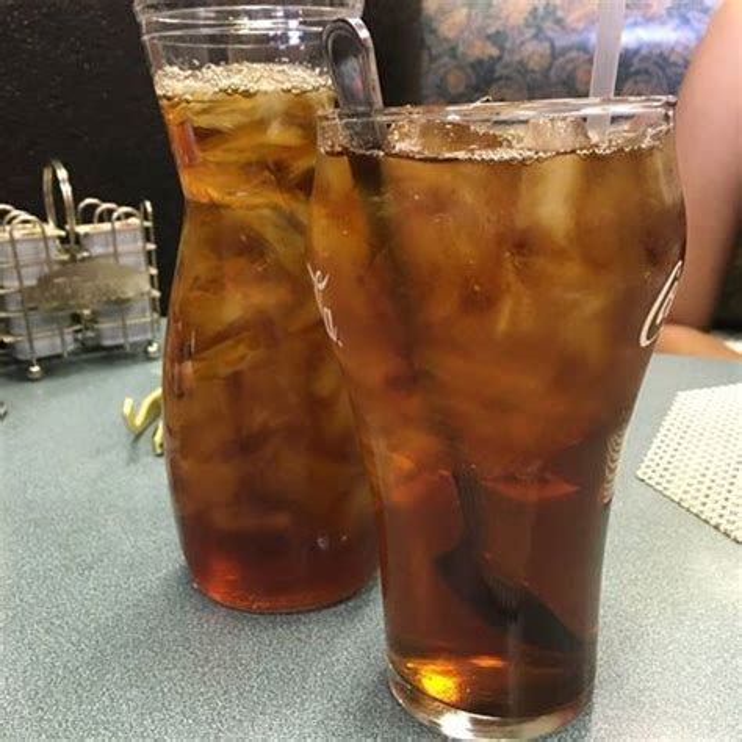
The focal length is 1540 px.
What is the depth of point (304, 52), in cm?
44.9
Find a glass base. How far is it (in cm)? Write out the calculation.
Location: (277, 601)
Edges: (199, 592), (367, 586)
Apparent size = √((367 − 199)² + (592 − 586)²) = 168 px
Physical size ≈ 5.2 cm
Distance = focal length × physical size ÷ apparent size = 1540 × 5.2 ÷ 168 = 47.7 cm
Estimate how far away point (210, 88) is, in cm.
44.0
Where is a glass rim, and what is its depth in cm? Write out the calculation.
Location: (506, 111)
Edges: (318, 118), (675, 102)
Apparent size = √((675 − 318)² + (118 − 102)²) = 357 px
Physical size ≈ 8.6 cm
Distance = focal length × physical size ÷ apparent size = 1540 × 8.6 ÷ 357 = 37.1 cm
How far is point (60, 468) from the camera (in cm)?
60.8
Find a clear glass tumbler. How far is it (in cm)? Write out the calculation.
Location: (493, 376)
Edges: (484, 733), (503, 104)
Apparent size = √((503 − 484)² + (733 − 104)²) = 629 px
Physical size ≈ 15.8 cm
Distance = focal length × physical size ÷ apparent size = 1540 × 15.8 ÷ 629 = 38.7 cm
